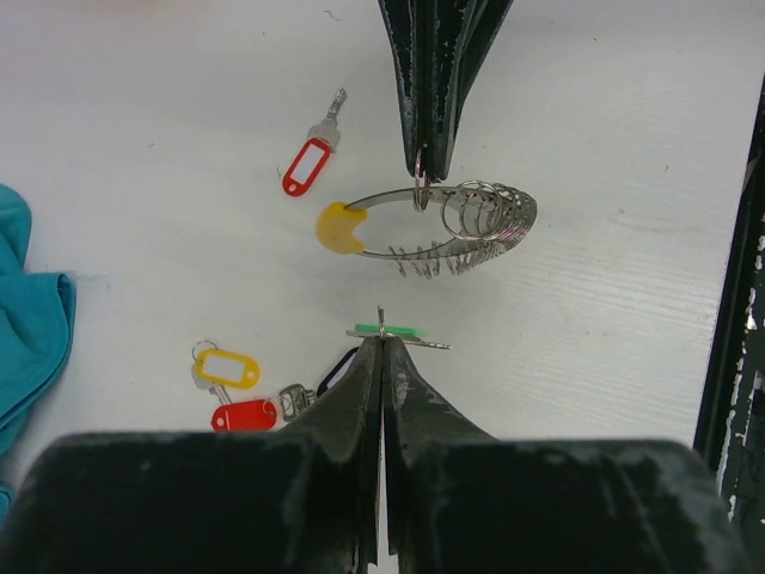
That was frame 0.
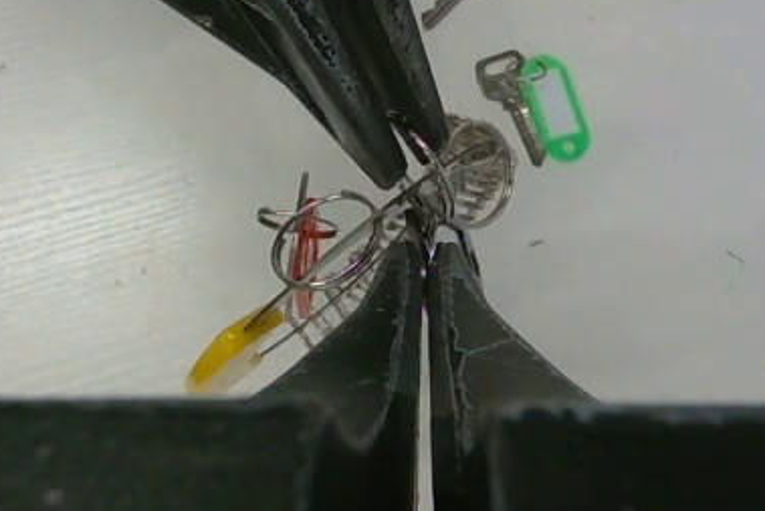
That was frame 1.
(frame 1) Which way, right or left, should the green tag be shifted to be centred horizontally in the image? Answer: left
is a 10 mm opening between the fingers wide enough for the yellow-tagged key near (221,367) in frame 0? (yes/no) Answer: no
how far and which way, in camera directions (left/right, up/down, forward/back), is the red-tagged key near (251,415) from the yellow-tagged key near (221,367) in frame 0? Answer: 25 mm right, then 30 mm down, then 13 mm back
